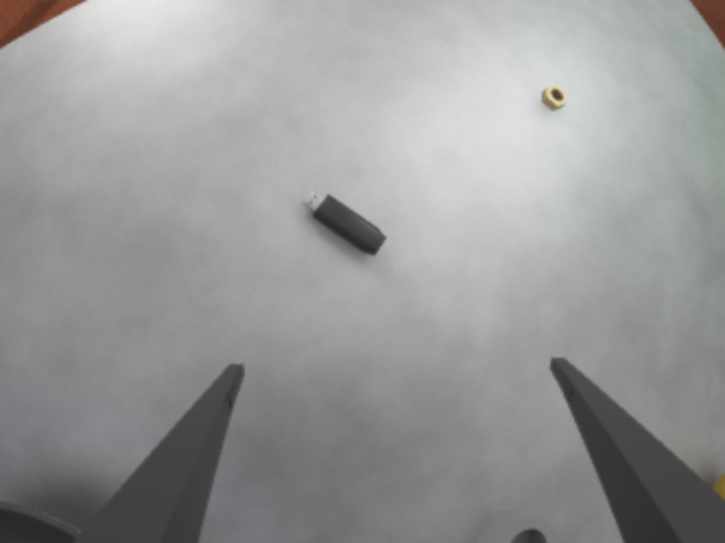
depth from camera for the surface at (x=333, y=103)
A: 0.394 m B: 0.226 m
B
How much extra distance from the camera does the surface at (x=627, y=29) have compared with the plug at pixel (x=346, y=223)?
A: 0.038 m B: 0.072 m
B
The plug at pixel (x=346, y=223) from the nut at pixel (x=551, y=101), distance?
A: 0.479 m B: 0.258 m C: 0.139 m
C
